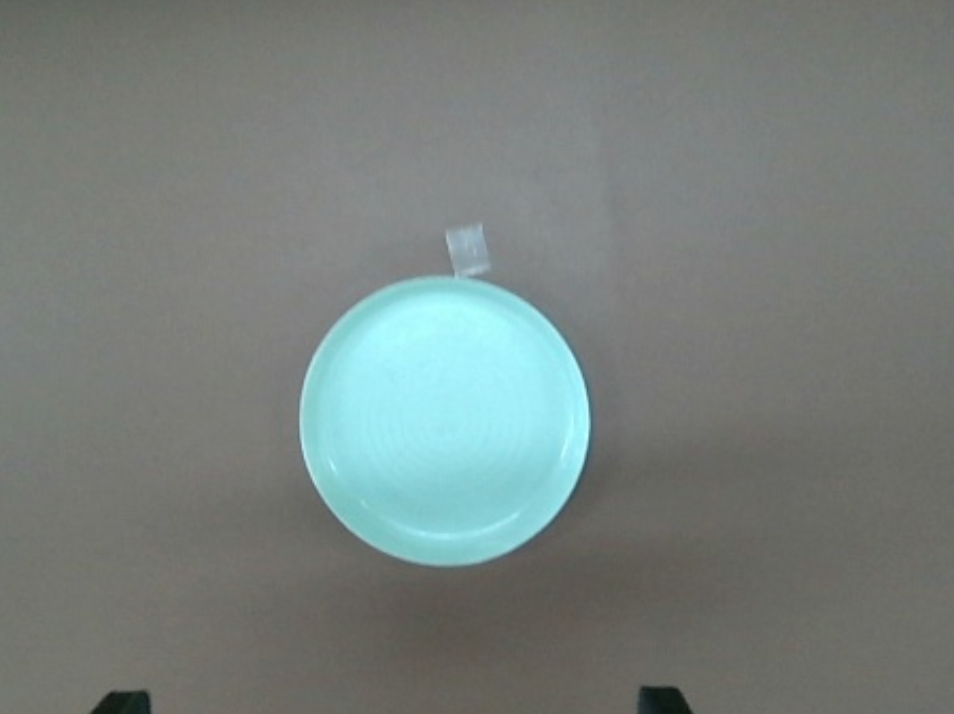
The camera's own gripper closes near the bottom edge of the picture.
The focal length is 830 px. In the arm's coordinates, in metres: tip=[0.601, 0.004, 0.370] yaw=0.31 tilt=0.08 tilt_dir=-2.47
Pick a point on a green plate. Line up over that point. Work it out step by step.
Green plate: at (447, 409)
Spot straight below the gripper: (474, 424)
Gap right in the image ≈ -0.017 m
Gap up in the image ≈ 0.011 m
Image right, in the arm's axes = (cos(yaw), sin(yaw)) = (cos(0.31), sin(0.31)) = (0.952, 0.305)
Image up, in the arm's axes = (-sin(yaw), cos(yaw)) = (-0.305, 0.952)
Move = gap right · image right + gap up · image up = -0.017 · (0.952, 0.305) + 0.011 · (-0.305, 0.952) = (-0.020, 0.005) m
Goal = tip + move = (0.601, 0.004) + (-0.020, 0.005) = (0.581, 0.009) m
Distance to move = √((-0.020)² + 0.005²) = 0.021 m
Lined up before the move (within 0.02 m)? 0.021 ≥ 0.02, so no
